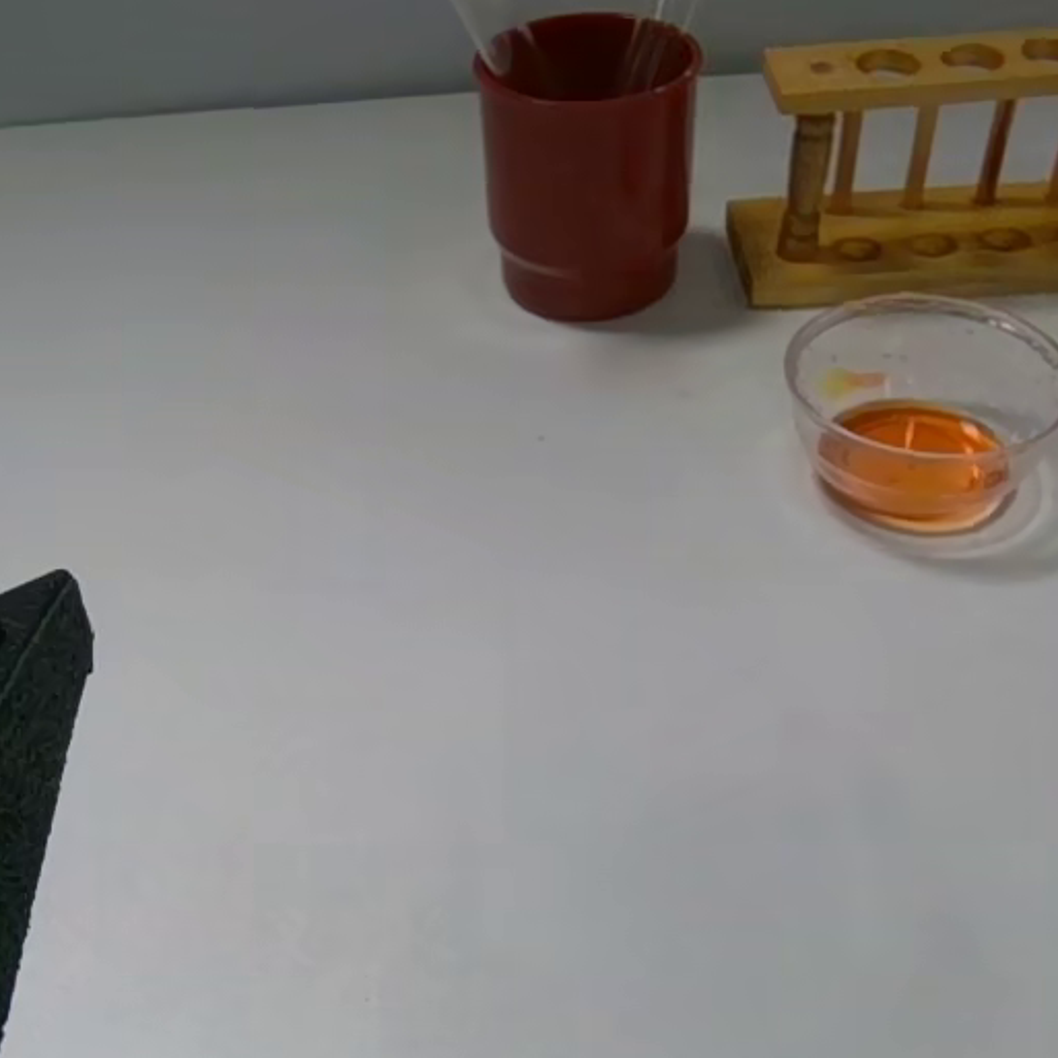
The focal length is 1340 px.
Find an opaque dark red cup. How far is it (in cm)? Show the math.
Location: (586, 149)
Endpoints: (586, 15), (586, 320)
Size in pixels = 320 - 15 = 305 px
Physical size ≈ 11.5 cm
Depth = focal length × physical size / size in pixels = 1340 × 11.5 / 305 = 50.5 cm
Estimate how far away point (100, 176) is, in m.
0.62
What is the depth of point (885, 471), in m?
0.41
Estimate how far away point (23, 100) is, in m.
0.67
